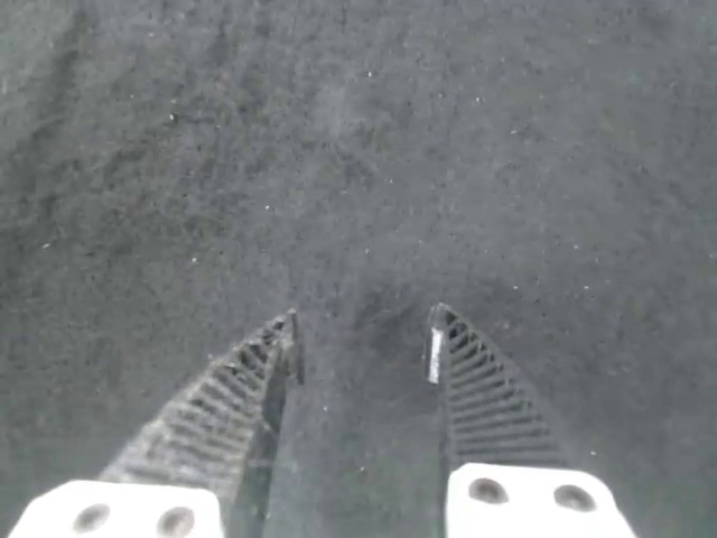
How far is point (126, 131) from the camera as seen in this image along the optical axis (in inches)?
5.75

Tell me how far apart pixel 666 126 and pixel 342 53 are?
94 mm

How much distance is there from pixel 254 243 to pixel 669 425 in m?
0.128

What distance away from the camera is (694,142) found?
0.475ft

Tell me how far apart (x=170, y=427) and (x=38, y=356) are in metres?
0.082

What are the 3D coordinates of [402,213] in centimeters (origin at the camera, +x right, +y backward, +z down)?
(1.4, -14.6, -1.4)

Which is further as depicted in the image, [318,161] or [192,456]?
[318,161]

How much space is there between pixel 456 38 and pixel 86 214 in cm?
11.7

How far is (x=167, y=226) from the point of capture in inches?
5.75

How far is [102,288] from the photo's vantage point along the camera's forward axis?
14.6 centimetres

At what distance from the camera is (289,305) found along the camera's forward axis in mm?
146

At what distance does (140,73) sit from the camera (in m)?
0.146

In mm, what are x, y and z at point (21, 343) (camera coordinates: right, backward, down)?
(-95, -147, 24)

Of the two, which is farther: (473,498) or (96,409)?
(96,409)

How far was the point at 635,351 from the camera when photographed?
145 millimetres

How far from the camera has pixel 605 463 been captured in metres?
0.144

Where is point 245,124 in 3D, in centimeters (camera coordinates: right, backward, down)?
(-3.1, -14.6, -3.9)

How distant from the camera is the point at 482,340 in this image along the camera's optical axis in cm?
11.3

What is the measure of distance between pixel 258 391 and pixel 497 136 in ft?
0.320

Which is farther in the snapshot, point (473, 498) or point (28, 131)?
point (28, 131)

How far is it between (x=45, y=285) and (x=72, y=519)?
95 mm
